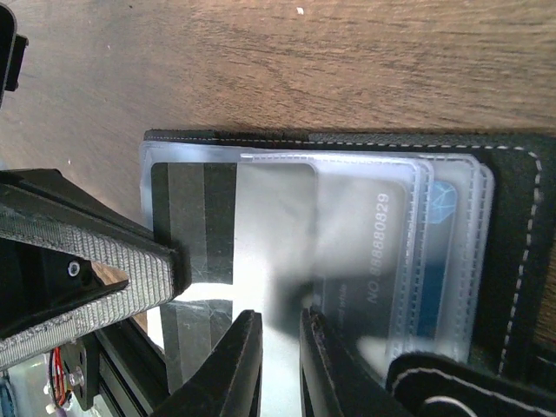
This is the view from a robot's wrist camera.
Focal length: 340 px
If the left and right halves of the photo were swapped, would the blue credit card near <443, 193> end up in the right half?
no
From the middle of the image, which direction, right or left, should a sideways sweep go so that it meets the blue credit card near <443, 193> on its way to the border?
right
